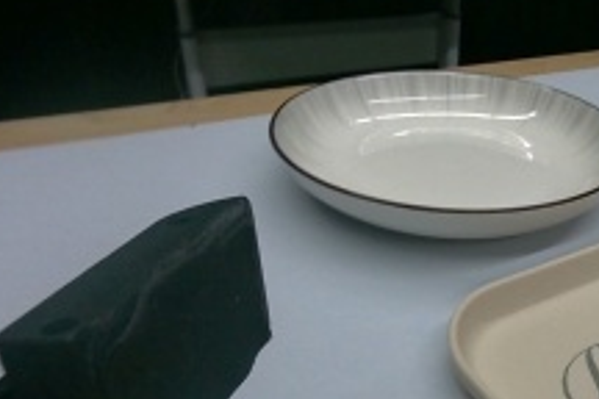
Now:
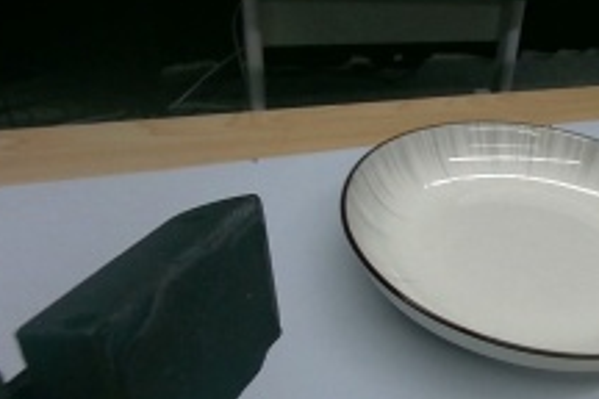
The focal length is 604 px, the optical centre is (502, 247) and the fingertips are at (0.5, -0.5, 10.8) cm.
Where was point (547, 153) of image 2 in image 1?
[463, 95]
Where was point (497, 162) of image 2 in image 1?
[417, 103]
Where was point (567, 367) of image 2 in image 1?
[479, 229]
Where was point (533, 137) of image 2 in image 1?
[449, 81]
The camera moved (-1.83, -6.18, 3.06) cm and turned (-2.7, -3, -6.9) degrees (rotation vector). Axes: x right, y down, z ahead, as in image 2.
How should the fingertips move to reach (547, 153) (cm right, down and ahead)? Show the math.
Same point in image 1: (463, 95)
Lens distortion: small
With the camera's turn undone = (463, 95) rotated by (2.7, 3, 6.9) degrees = (515, 63)
Disparity in y = 63 - 153 = -90 px
Pixels from centre = 63 - 247 = -184 px
Depth = (focal length × move down - pixels from centre × move ahead) / disparity = (604 × (-6.18) - (-184) × 3.06) / (-90) = (-3732.72 - (-563.04)) / (-90) = -3169.68 / (-90) = 35.2 cm
Right of the camera = (x - centre x) × depth / focal length = (547 - 502) × 35.2 / 604 = 2.6 cm
Down from the camera = (y - centre y) × depth / focal length = (153 - 247) × 35.2 / 604 = -5.5 cm
From the fingertips = (right, down, depth) - fingertips = (2.6, -5.5, 35.2) - (0.5, -0.5, 10.8) = (2.1, -5.0, 24.4) cm
Between the fingers? no
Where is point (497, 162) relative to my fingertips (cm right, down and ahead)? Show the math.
Same point in image 1: (417, 103)
Lens distortion: small
With the camera's turn undone = (417, 103) rotated by (2.7, 3, 6.9) degrees = (468, 66)
Disparity in y = 66 - 162 = -96 px
Pixels from centre = 66 - 247 = -181 px
Depth = (focal length × move down - pixels from centre × move ahead) / disparity = (604 × (-6.18) - (-181) × 3.06) / (-96) = (-3732.72 - (-553.86)) / (-96) = -3178.86 / (-96) = 33.1 cm
Right of the camera = (x - centre x) × depth / focal length = (497 - 502) × 33.1 / 604 = -0.3 cm
Down from the camera = (y - centre y) × depth / focal length = (162 - 247) × 33.1 / 604 = -4.7 cm
From the fingertips = (right, down, depth) - fingertips = (-0.3, -4.7, 33.1) - (0.5, -0.5, 10.8) = (-0.8, -4.2, 22.3) cm
Between the fingers? no
